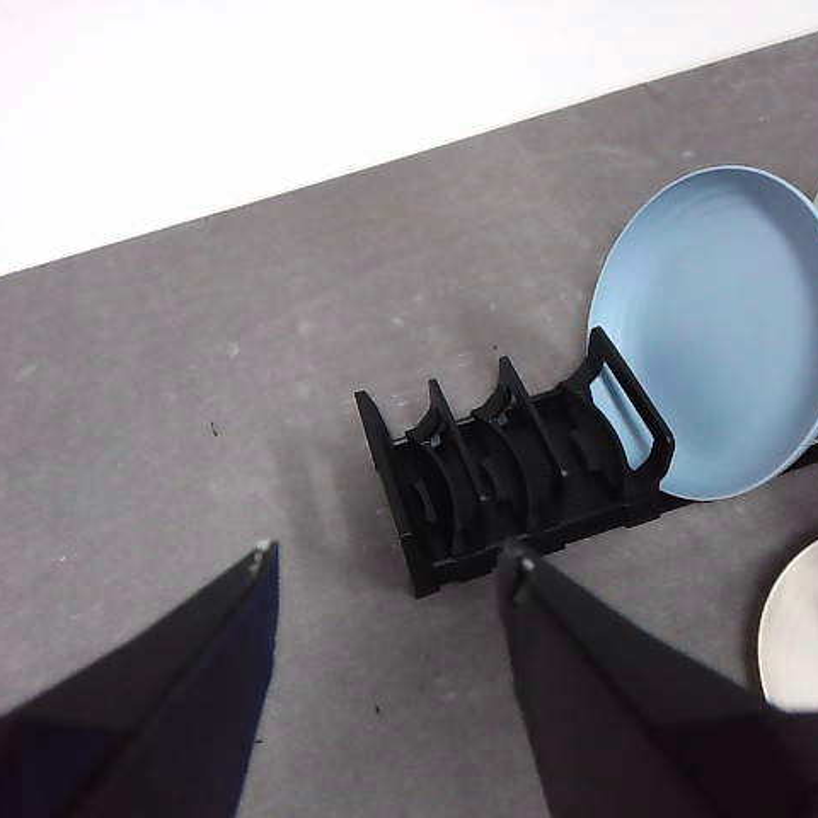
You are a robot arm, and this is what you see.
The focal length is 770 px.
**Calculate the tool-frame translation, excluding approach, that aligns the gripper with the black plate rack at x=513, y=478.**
right 85 millimetres, down 157 millimetres

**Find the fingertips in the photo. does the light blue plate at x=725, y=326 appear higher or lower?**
higher

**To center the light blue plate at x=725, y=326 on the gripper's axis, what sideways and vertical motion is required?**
right 209 millimetres, down 49 millimetres

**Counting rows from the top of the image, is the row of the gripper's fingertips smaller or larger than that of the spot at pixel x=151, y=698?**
smaller

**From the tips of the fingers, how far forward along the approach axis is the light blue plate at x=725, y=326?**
approx. 357 millimetres

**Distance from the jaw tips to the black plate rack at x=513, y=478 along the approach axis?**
approx. 366 millimetres

